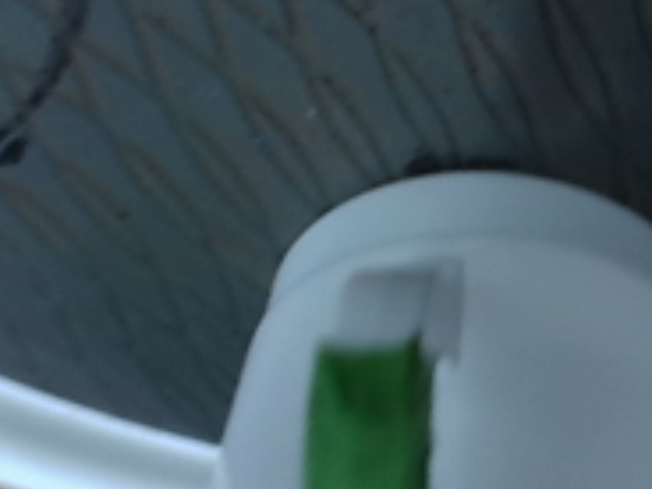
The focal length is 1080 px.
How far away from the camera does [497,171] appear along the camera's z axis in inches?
5.44

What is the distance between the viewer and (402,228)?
0.136 metres

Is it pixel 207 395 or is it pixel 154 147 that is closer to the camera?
pixel 154 147

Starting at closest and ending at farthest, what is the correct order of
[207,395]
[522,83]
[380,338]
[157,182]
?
[380,338] < [522,83] < [157,182] < [207,395]

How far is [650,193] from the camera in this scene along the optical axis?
13.7 cm

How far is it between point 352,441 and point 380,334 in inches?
0.42

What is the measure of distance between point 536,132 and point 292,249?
4.0 centimetres

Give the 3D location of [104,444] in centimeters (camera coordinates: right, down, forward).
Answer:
(-3.9, 3.5, 19.2)

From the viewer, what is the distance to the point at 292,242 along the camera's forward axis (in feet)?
0.507

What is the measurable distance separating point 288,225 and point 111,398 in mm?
56

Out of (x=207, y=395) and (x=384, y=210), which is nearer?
(x=384, y=210)

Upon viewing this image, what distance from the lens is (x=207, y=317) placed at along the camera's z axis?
0.170 m

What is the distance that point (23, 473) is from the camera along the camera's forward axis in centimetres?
18.9

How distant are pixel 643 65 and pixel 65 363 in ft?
0.351

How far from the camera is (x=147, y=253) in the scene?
16.0cm

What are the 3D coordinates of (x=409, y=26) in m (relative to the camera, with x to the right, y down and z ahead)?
(0.010, -0.025, 0.124)

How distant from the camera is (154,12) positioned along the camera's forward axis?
128 mm

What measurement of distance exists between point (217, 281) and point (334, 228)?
0.086ft

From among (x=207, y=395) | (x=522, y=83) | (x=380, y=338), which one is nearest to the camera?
(x=380, y=338)

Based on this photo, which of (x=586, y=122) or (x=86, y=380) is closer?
(x=586, y=122)

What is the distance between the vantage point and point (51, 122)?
0.144m

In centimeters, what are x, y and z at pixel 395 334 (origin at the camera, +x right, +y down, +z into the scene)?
(0.5, 0.7, 8.3)

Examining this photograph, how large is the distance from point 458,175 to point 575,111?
0.057 ft
